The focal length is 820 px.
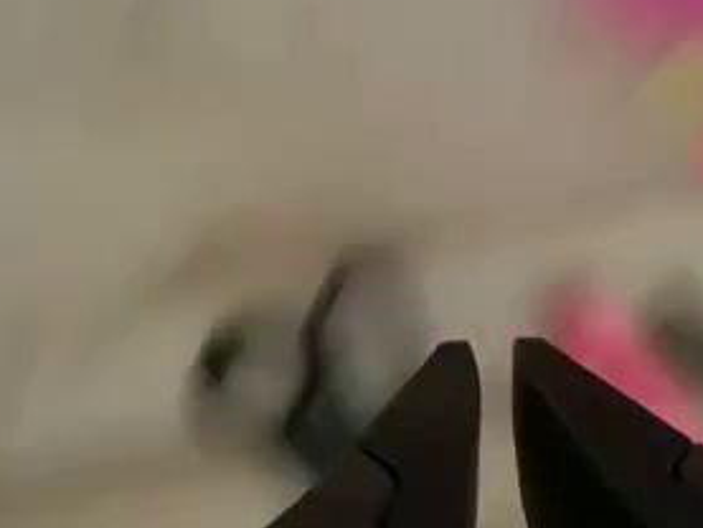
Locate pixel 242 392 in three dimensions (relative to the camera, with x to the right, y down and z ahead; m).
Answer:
(-0.035, 0.042, 0.274)

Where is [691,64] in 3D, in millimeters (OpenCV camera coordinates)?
(102, -59, 236)

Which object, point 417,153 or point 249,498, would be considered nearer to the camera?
point 417,153

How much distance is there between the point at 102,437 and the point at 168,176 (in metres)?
0.092

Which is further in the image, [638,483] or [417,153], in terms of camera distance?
[417,153]

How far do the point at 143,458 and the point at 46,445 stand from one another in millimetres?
33

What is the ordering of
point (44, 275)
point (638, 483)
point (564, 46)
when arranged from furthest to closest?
point (44, 275) → point (564, 46) → point (638, 483)

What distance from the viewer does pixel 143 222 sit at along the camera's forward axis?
26.3 centimetres

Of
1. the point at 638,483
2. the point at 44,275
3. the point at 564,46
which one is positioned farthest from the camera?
the point at 44,275

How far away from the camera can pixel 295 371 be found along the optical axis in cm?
27.1

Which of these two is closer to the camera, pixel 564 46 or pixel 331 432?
pixel 564 46

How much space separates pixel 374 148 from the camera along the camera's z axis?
9.87 inches

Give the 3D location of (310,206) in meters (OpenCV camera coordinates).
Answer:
(-0.012, -0.018, 0.257)

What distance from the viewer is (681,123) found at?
0.240m

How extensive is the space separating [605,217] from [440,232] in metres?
0.051

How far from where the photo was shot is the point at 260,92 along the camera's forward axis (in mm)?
250

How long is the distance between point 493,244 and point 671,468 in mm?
188

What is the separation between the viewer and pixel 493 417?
0.269 metres

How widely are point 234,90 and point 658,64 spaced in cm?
12.8

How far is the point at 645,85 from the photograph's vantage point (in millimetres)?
239

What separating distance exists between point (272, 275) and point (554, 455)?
0.185m

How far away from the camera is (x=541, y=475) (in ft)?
0.296

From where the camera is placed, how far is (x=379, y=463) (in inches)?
2.84
